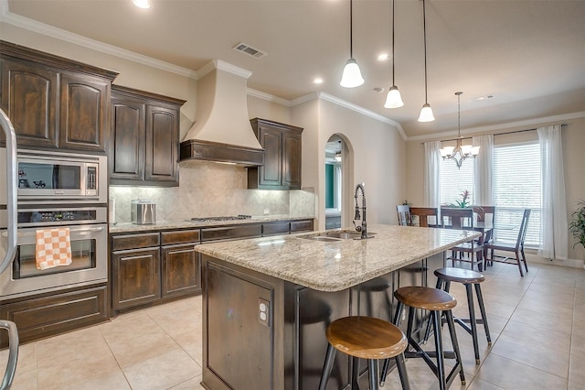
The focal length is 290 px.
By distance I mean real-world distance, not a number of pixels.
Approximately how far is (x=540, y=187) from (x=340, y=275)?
6.21 m

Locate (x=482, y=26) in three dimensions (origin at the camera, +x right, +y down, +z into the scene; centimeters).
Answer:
(198, -176, 303)

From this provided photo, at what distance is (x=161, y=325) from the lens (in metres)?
2.89

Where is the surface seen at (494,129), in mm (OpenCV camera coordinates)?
(4286, -1384, 6156)

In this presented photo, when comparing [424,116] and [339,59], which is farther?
[339,59]

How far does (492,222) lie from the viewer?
210 inches

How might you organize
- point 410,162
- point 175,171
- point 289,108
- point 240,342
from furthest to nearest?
point 410,162 → point 289,108 → point 175,171 → point 240,342

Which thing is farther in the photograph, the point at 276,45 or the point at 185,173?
the point at 185,173

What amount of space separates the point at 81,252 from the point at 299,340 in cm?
245

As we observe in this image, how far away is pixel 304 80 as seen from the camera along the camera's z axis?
4465 millimetres

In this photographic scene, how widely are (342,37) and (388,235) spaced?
2252 millimetres

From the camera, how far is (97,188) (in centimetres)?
285

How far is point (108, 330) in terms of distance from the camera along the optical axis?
2.77 m

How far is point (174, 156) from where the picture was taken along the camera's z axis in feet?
12.3

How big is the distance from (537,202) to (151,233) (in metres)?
6.73

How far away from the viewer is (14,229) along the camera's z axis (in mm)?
1025

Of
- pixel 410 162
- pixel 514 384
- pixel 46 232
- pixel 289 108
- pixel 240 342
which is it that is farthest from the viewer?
pixel 410 162

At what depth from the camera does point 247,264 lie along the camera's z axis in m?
1.54

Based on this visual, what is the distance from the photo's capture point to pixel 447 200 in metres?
6.79

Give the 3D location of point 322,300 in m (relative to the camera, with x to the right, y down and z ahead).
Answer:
(0.16, 0.59, 1.61)

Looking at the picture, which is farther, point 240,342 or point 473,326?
point 473,326

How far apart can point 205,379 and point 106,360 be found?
0.92m

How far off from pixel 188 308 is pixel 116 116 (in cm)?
230
